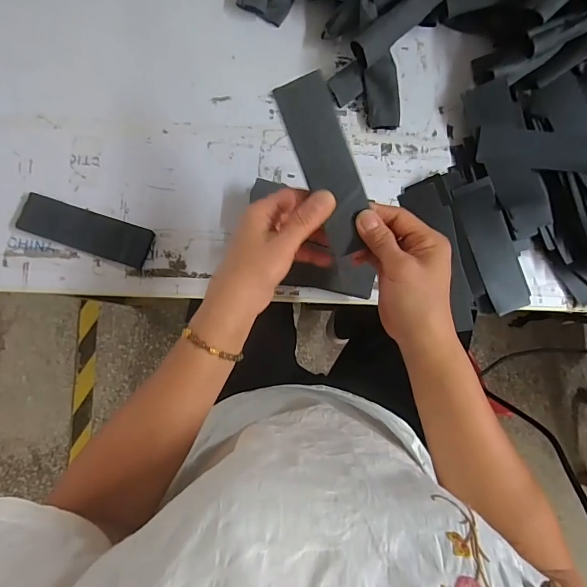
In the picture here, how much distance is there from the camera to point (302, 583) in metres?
0.20

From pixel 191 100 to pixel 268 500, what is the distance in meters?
0.46

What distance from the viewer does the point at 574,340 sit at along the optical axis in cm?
125.2

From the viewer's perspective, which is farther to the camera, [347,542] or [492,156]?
[492,156]

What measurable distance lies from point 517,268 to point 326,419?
1.009 feet

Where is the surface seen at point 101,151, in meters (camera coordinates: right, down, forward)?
(-0.230, -0.171, 0.483)

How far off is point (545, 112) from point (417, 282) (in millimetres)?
324

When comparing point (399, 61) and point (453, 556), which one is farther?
point (399, 61)

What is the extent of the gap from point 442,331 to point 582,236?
27.0 centimetres

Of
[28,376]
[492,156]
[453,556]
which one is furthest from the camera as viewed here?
[28,376]

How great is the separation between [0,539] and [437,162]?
0.53m

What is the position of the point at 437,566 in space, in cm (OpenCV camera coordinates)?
(7.4, 14.0, 20.7)

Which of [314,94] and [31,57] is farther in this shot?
[31,57]

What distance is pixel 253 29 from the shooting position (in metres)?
0.50

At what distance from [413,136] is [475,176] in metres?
0.09

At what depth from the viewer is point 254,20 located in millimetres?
503

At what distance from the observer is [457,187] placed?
1.572 ft

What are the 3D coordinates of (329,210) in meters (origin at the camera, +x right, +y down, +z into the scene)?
(0.029, -0.067, 0.326)

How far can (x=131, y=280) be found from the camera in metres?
0.47

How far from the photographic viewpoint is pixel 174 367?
327 mm

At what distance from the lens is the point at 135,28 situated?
1.618 ft

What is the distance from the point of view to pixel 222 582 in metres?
0.19

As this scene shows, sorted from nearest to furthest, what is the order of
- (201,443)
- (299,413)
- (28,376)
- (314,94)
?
1. (314,94)
2. (299,413)
3. (201,443)
4. (28,376)
